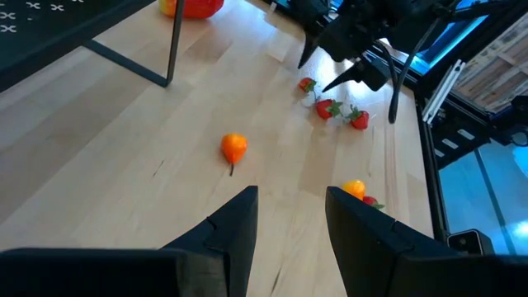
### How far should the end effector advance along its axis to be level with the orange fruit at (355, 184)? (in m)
The orange fruit at (355, 184): 0.229 m.

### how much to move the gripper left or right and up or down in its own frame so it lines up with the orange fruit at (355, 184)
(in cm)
Aligning the claw with the orange fruit at (355, 184) in gripper coordinates takes 10.9 cm right and 11.0 cm down.

